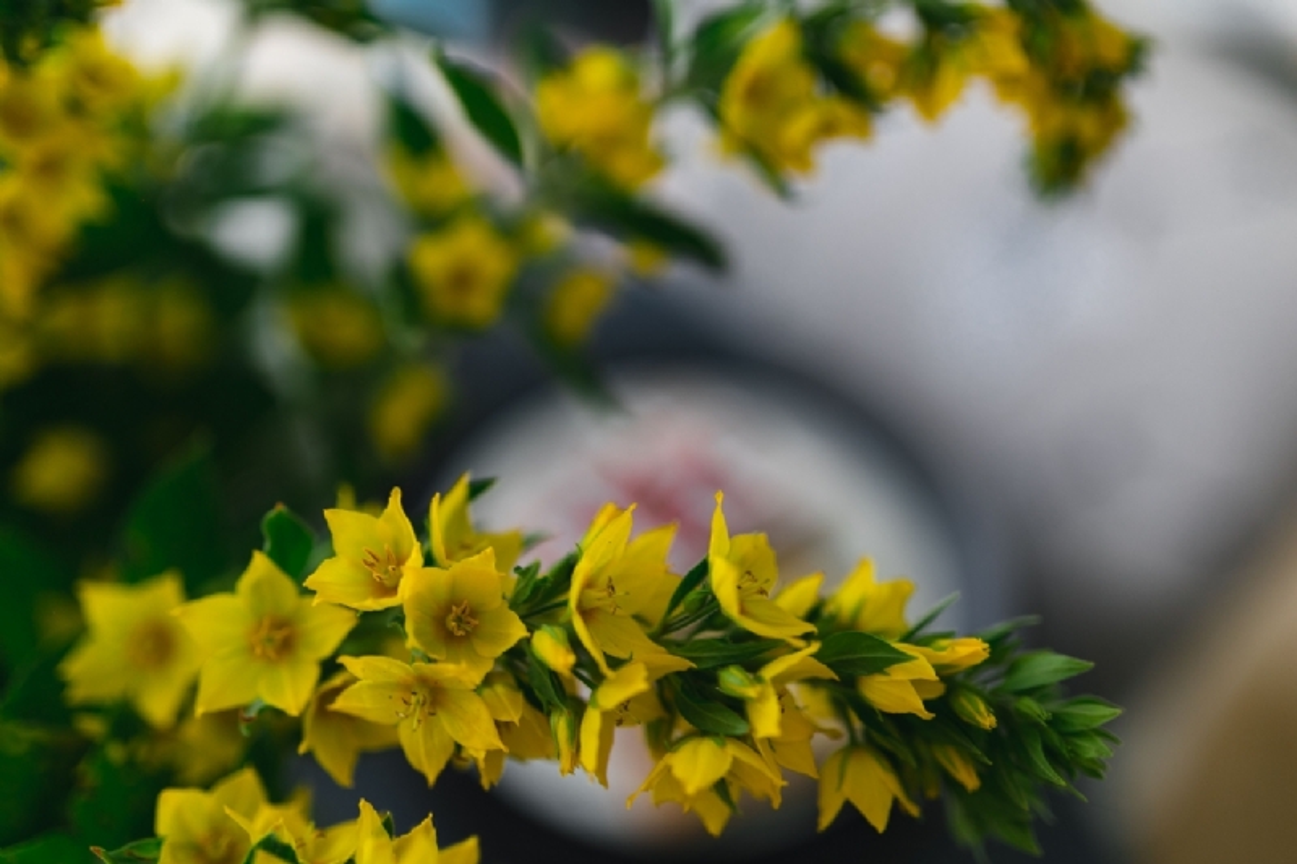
how wide the yellow flower at x=261, y=641 is?
A. 24 mm
B. 6 mm
C. 49 mm
D. 12 mm
A
